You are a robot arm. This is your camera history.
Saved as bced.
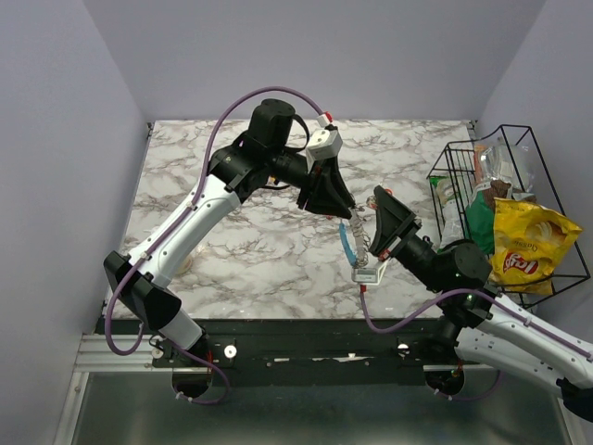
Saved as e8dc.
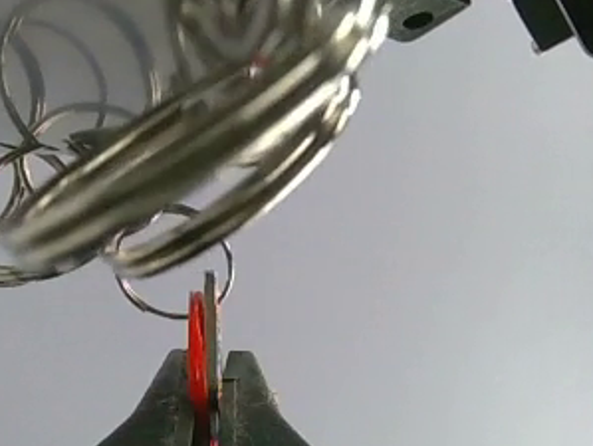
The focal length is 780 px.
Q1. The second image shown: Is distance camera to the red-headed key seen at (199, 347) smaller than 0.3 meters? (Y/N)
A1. Y.

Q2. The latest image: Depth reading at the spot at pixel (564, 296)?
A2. 0.984 meters.

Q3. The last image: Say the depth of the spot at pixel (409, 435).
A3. 0.888 meters.

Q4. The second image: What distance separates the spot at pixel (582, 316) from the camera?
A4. 1.001 meters.

